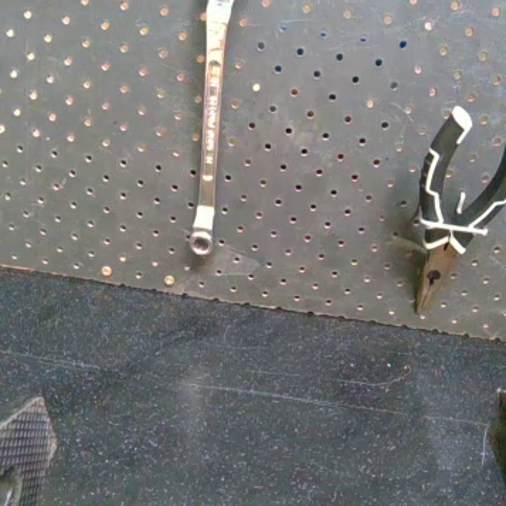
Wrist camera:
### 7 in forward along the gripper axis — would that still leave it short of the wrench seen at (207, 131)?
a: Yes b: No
a

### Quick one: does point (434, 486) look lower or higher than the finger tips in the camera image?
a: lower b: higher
a

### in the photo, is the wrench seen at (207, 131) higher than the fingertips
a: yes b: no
a

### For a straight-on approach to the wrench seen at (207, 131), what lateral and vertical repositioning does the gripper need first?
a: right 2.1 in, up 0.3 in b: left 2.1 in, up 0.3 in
b

